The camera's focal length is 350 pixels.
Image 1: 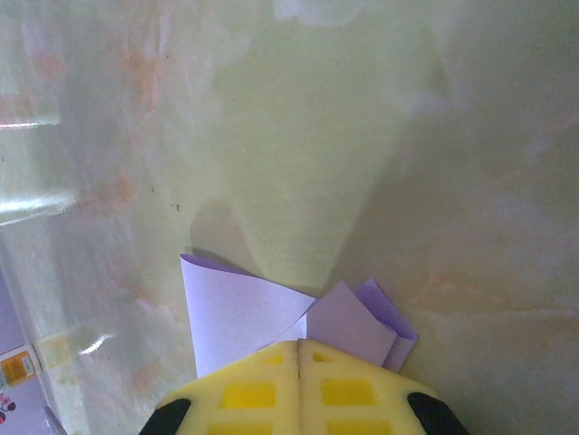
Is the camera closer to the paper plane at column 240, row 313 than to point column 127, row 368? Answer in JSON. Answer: {"answer": true}
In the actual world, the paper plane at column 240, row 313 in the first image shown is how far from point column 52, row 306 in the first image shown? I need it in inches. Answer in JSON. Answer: {"answer_in": 11.9}
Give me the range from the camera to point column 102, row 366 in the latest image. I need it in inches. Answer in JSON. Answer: {"answer_in": 9.9}
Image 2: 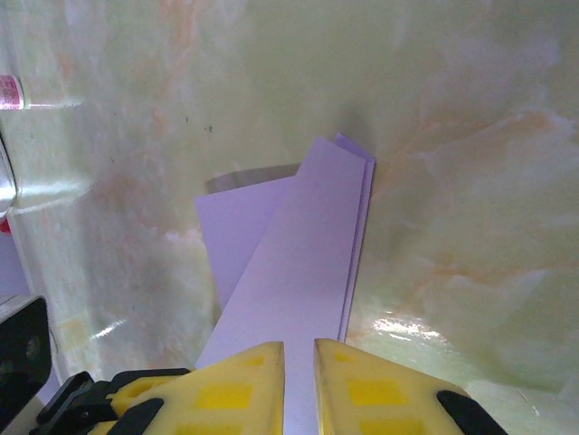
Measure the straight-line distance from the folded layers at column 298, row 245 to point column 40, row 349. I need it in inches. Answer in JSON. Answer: {"answer_in": 5.3}
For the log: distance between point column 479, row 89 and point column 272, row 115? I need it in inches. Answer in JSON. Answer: {"answer_in": 2.5}
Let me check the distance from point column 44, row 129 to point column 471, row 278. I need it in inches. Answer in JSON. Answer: {"answer_in": 13.6}
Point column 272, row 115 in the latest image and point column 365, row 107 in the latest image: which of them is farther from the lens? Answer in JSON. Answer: {"answer": "point column 272, row 115 in the latest image"}
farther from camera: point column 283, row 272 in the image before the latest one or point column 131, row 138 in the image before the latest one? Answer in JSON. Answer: {"answer": "point column 131, row 138 in the image before the latest one"}
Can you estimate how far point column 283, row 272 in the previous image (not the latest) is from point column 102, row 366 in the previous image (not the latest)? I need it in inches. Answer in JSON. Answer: {"answer_in": 9.0}
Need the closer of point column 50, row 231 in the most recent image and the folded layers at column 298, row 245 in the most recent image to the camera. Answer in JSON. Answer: {"answer": "folded layers at column 298, row 245 in the most recent image"}
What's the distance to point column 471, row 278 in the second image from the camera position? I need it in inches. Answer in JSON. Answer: {"answer_in": 3.3}
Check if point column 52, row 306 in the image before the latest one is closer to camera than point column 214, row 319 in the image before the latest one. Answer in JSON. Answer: {"answer": false}
